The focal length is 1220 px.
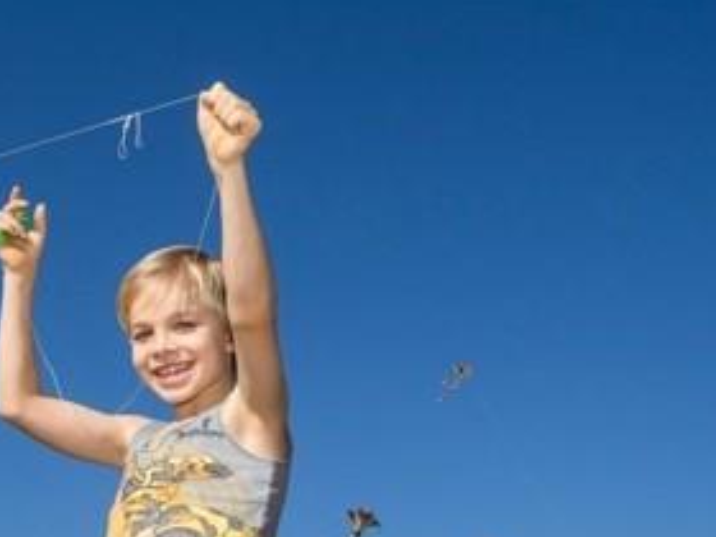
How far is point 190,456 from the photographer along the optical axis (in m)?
3.35

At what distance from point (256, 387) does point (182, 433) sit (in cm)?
35

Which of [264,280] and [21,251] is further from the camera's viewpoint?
[21,251]

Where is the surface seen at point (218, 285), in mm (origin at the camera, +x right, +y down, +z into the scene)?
(-419, 49, 3653)

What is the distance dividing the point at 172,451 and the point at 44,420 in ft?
2.29

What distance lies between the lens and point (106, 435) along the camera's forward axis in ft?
12.6

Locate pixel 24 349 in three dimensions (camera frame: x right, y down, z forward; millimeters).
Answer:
(-1116, 268, 3991)

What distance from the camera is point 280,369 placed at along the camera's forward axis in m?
3.27

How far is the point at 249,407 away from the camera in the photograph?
3310 mm

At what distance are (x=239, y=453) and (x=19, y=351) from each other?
1065 mm

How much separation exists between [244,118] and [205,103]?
0.15m

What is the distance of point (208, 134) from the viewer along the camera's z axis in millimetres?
3256

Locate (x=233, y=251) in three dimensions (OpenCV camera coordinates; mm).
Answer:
(-317, -42, 3103)

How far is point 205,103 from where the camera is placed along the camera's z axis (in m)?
3.31

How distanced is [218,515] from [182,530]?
0.34 feet

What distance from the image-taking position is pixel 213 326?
362cm

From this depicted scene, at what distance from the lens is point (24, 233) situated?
4.09 m

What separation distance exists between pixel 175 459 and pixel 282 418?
0.33m

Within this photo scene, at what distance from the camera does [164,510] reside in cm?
326
